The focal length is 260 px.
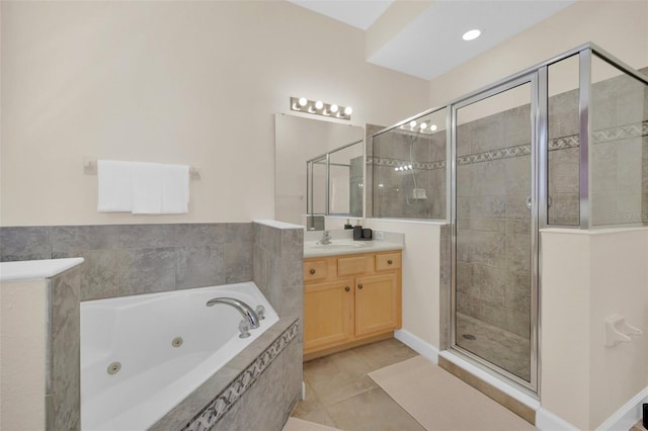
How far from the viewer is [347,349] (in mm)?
2164

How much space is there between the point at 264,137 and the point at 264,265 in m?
1.12

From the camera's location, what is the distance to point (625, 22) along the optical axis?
5.69ft

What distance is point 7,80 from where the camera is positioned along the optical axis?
158cm

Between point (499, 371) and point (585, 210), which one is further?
point (499, 371)

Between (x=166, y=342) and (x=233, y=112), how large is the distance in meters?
1.74

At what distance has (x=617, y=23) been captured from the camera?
1.77 metres

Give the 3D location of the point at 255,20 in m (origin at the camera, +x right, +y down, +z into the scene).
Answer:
(-0.57, -1.63, 2.21)

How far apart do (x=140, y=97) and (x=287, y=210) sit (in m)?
1.35

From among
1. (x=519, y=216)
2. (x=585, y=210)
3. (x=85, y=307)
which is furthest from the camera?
(x=519, y=216)

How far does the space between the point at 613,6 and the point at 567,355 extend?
228 cm

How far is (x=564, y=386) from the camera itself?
1.28 metres

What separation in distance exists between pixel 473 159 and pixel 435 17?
46.3 inches

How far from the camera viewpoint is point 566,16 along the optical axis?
6.65 feet

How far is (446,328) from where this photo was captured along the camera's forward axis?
1.97m

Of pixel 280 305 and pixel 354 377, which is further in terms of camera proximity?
pixel 354 377

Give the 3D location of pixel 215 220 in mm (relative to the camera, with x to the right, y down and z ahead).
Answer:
(-868, 36, 2104)

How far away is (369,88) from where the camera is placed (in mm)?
2805

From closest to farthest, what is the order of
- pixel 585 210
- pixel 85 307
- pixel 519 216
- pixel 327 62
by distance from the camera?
1. pixel 585 210
2. pixel 85 307
3. pixel 519 216
4. pixel 327 62

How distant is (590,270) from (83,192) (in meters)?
2.88

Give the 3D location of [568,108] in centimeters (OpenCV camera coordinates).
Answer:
(172, -75, 185)

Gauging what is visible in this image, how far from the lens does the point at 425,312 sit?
2.09 m

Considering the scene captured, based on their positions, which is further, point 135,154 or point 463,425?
point 135,154
